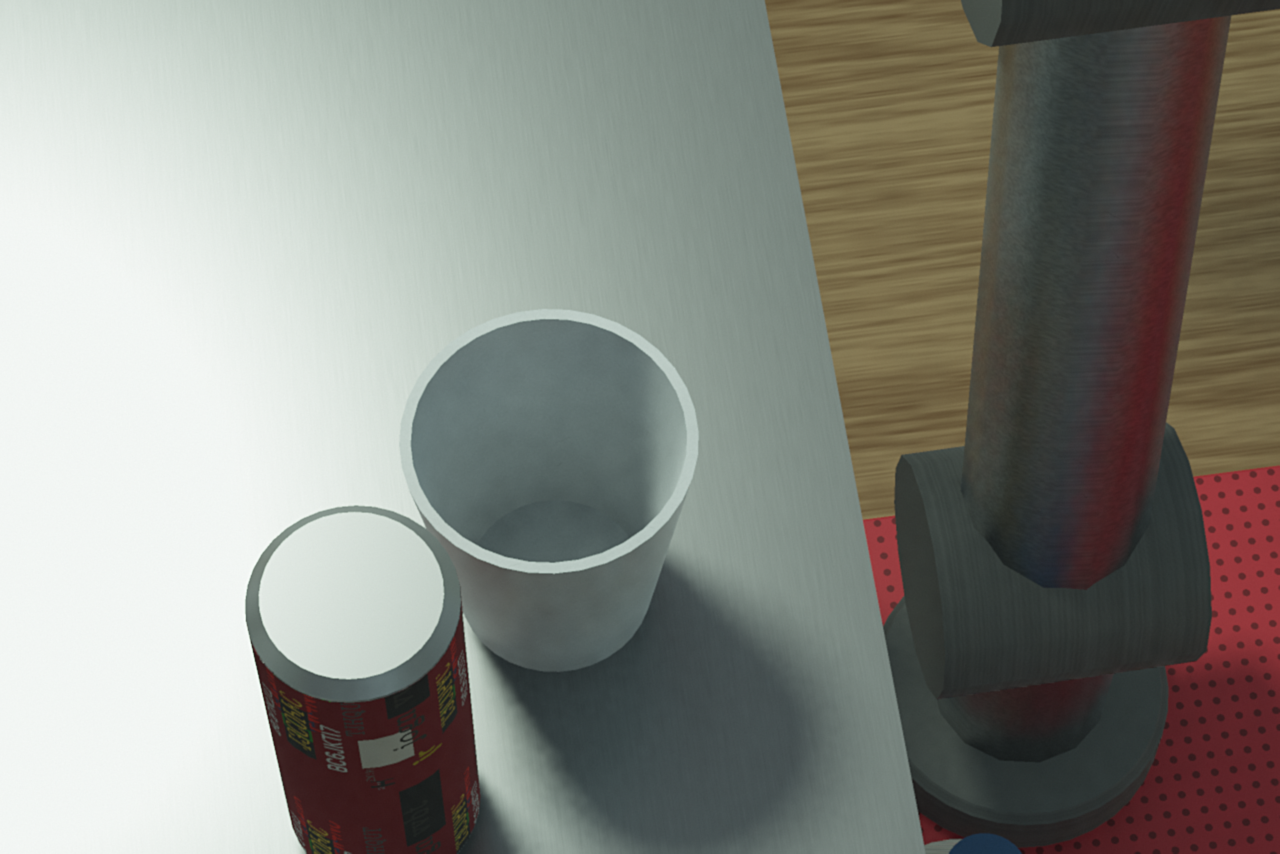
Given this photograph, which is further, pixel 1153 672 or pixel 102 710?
pixel 1153 672

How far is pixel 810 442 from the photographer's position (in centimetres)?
103.4

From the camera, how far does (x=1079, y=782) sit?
1.57 meters

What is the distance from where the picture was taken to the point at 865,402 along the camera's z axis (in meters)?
2.48

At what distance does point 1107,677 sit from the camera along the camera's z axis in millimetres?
1532

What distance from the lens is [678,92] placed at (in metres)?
1.09

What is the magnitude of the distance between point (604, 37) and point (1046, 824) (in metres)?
0.58

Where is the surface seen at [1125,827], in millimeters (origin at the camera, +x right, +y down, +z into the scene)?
(219, 181, 1597)

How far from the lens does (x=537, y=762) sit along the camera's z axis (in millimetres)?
986

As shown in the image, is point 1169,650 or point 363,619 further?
point 1169,650

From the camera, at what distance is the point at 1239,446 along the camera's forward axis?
2.46m

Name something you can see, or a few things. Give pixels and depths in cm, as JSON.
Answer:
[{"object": "can", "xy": [366, 683], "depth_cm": 85.2}]

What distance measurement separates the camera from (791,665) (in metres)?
1.00

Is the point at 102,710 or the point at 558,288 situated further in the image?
the point at 558,288

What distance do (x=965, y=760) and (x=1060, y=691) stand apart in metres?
0.08

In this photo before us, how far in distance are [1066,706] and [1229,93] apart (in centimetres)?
116.1

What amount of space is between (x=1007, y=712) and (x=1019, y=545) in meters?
0.14

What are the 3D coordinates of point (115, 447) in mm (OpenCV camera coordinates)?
(-153, 6, 1033)
